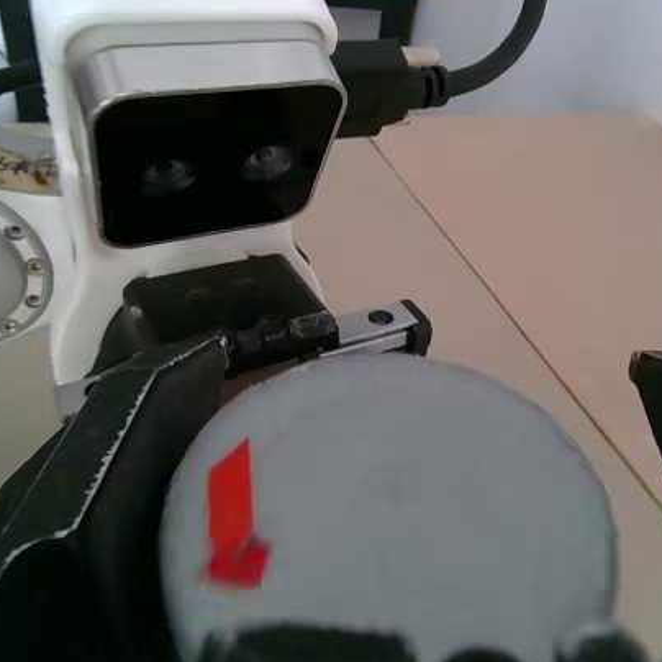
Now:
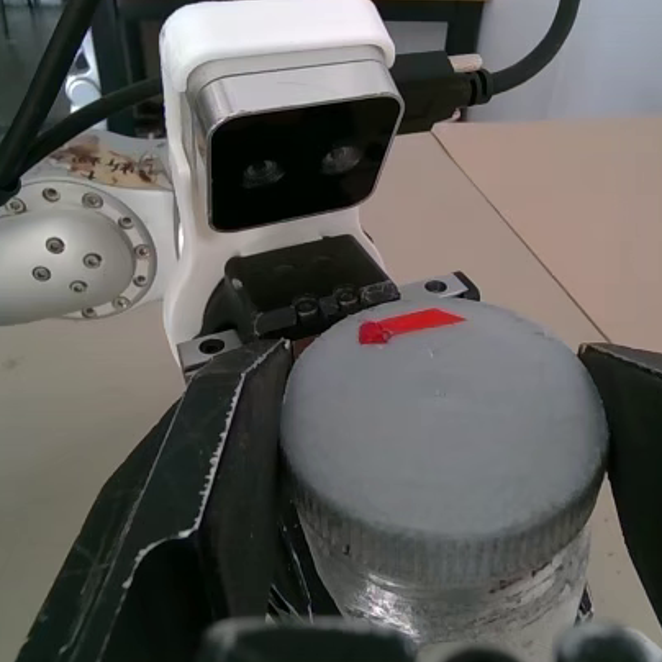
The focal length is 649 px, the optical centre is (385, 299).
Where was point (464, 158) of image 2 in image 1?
[396, 157]
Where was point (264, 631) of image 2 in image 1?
on the gripper
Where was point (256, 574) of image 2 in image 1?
on the gripper
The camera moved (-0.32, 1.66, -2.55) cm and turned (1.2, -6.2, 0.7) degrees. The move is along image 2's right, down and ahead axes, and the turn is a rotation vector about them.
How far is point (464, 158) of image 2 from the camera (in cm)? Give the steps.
Same point in image 1: (396, 157)
Lens distortion: small
Corrected for the turn = (396, 157) rotated by (-1.2, 6.2, -0.7) degrees = (465, 170)
Disparity in y = 170 - 158 = 12 px
Pixels from centre = 170 - 299 = -129 px
Depth = (focal length · move down - pixels from centre · move ahead) / disparity = (649 · 1.66 - (-129) · (-2.55)) / 12 = (1077.34 - 328.95) / 12 = 748.39 / 12 = 62.4 cm
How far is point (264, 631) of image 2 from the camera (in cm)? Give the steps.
Same point in image 1: it moves with the camera, so can't triangulate
Depth by eye ≈ 5.3 cm
